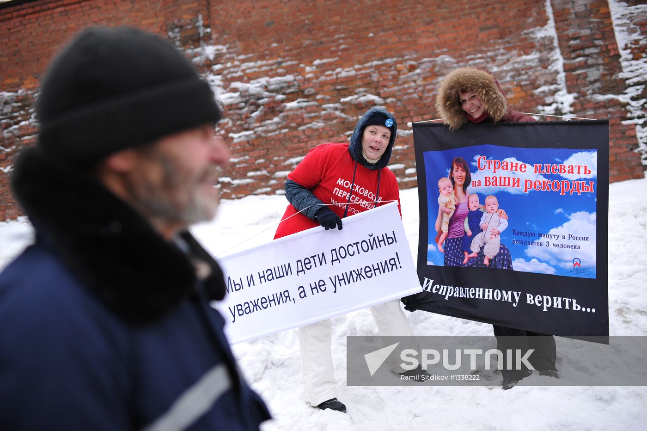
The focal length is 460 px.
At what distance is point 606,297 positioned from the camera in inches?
127

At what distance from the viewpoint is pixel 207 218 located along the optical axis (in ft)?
3.39

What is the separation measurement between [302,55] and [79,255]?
673cm

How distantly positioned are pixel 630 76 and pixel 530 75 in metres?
1.31

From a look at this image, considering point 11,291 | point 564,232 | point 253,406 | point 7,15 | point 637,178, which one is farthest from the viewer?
point 7,15

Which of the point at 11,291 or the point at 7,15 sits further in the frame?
the point at 7,15

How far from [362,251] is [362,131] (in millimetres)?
932

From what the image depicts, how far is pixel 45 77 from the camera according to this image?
88 centimetres

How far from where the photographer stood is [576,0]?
21.0 ft

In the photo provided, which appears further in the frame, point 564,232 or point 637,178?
point 637,178

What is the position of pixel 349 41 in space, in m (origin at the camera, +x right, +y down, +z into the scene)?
(0.39, -2.61, 6.88)

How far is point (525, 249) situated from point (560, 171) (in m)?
0.63

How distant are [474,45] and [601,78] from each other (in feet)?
5.86

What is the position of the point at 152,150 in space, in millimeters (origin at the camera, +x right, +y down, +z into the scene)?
(-341, -129, 910)

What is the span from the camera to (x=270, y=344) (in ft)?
14.6

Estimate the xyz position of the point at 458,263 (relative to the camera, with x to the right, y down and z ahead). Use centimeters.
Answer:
(109, 39, 371)

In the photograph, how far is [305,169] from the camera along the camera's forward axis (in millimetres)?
3549

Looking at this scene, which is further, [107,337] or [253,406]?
[253,406]

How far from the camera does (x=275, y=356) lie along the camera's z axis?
14.0 feet

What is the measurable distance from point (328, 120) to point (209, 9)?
2.64 metres

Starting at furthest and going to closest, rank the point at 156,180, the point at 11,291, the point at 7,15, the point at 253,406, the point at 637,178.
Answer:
the point at 7,15, the point at 637,178, the point at 253,406, the point at 156,180, the point at 11,291

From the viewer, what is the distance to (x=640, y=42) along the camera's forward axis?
6.27 m

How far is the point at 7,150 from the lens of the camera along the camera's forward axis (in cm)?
779
